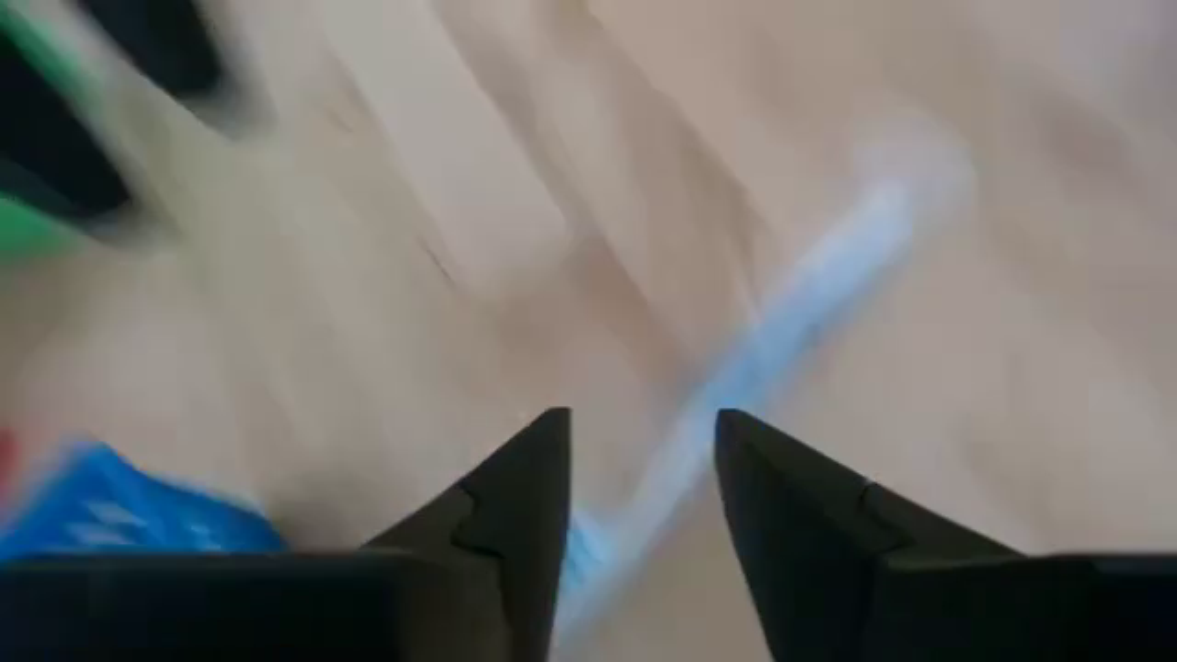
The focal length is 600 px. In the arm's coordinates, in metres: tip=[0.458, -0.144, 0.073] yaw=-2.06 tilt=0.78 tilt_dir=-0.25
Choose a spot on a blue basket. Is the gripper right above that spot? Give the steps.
Blue basket: at (103, 512)
Going straight down, the gripper lands at: (686, 494)
Error right in the image ≈ -0.146 m
Error up in the image ≈ -0.007 m
Image right, in the arm's axes = (cos(yaw), sin(yaw)) = (cos(-2.06), sin(-2.06)) = (-0.470, -0.883)
Image up, in the arm's axes = (-sin(yaw), cos(yaw)) = (0.883, -0.470)
Move = error right × image right + error up × image up = -0.146 × (-0.470, -0.883) + (-0.007) × (0.883, -0.470) = (0.062, 0.132) m
Target = tip + move = (0.458, -0.144) + (0.062, 0.132) = (0.520, -0.012) m
Distance to move = √(0.062² + 0.132²) = 0.146 m
Lined up (within 0.02 m)? 0.146 ≥ 0.02, so no
